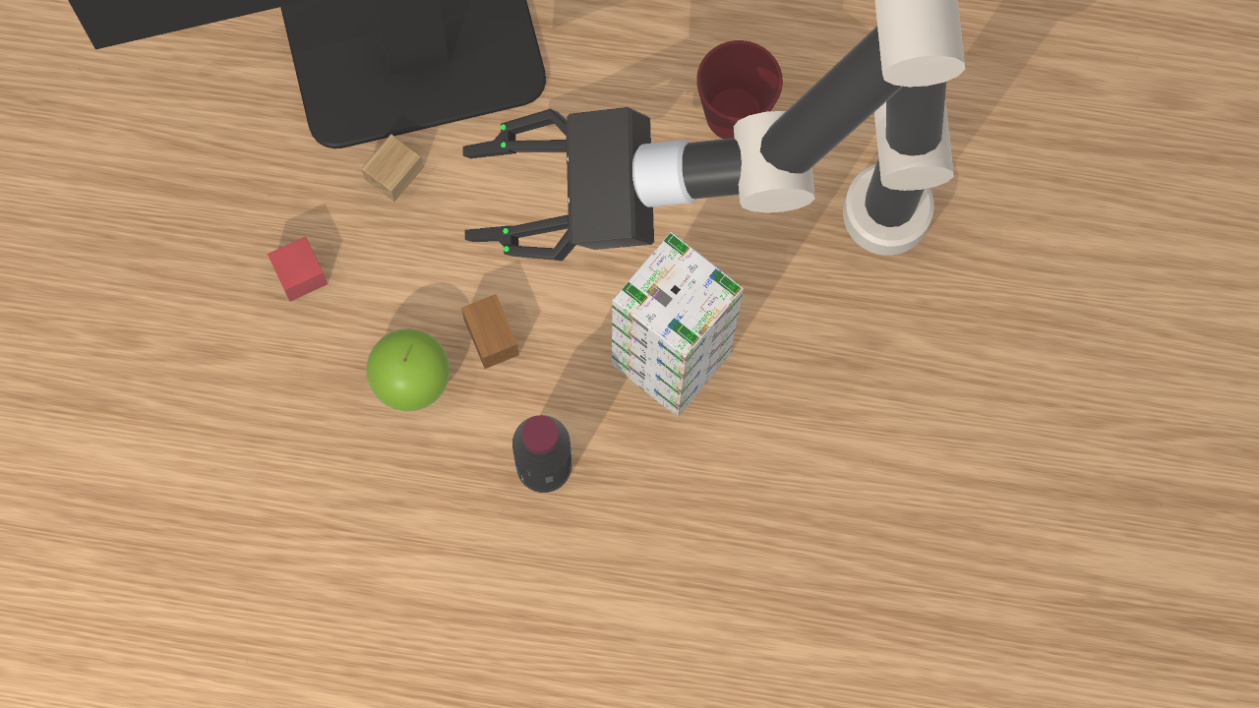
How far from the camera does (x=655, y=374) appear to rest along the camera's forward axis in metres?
1.964

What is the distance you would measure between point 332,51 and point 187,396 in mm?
342

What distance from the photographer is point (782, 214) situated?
2.092 meters

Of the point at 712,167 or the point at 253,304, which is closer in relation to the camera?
the point at 712,167

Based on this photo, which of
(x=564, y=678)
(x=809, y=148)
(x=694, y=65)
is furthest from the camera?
(x=694, y=65)

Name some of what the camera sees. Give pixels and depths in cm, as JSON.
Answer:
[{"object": "block", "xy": [392, 167], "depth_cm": 206.6}]

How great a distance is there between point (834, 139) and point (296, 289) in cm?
53.4

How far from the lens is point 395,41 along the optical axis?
2042 mm

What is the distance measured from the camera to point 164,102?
2113mm

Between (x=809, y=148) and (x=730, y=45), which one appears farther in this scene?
(x=730, y=45)

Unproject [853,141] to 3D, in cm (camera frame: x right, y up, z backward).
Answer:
(20.3, 19.3, -211.1)

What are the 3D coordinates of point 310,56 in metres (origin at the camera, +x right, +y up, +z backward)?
(-0.290, 0.271, -2.116)

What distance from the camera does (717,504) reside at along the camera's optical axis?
6.640 ft

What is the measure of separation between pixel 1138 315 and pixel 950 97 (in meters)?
0.261

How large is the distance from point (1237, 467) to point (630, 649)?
555mm

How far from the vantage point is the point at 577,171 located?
1.895m

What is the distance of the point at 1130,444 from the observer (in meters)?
2.041

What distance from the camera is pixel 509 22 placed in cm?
212.6
